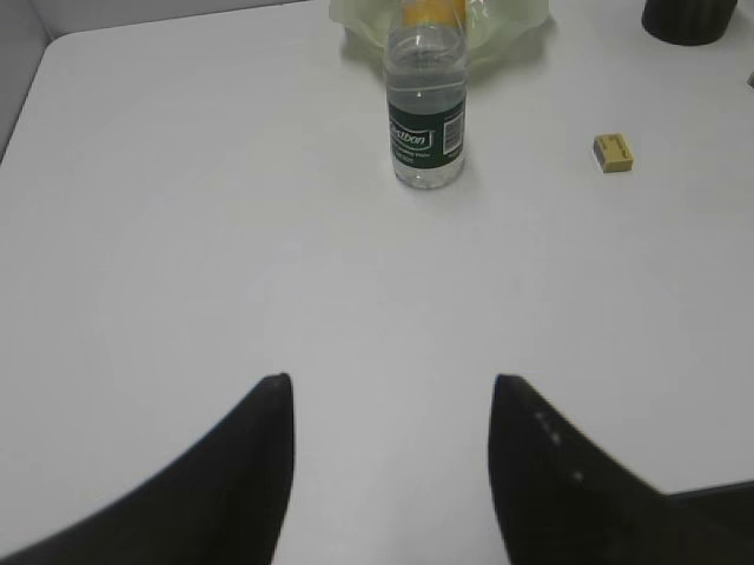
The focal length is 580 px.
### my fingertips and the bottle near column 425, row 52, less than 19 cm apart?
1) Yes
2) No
2

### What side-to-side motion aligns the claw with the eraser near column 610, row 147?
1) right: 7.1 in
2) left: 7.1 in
1

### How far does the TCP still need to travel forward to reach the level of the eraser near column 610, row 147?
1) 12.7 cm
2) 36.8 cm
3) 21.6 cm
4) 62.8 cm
2

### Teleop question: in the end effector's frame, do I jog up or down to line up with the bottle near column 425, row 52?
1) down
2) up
2

